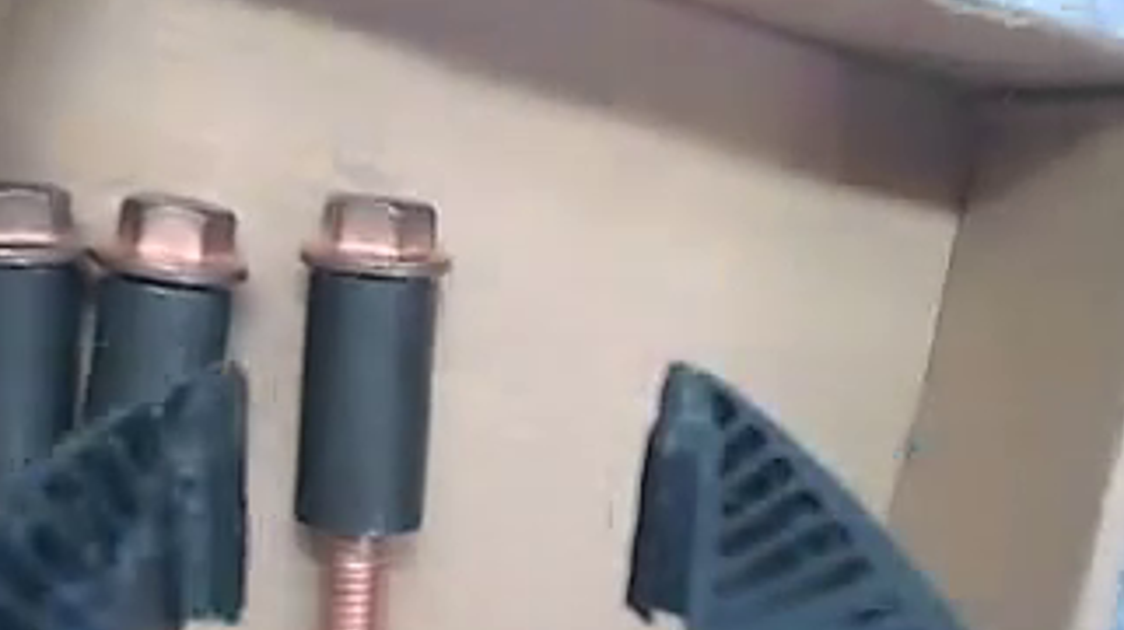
Is it true that the part of the cardboard box at (873,194) is anywhere but the left half of the image? Yes.
With col = 1 - int(2 * x / width), which index would the copper bolt at (180,243) get, column 0 or column 1? Column 1.
To centre the copper bolt at (180,243) in the next shot, should the wrist yaw left or right? Left.
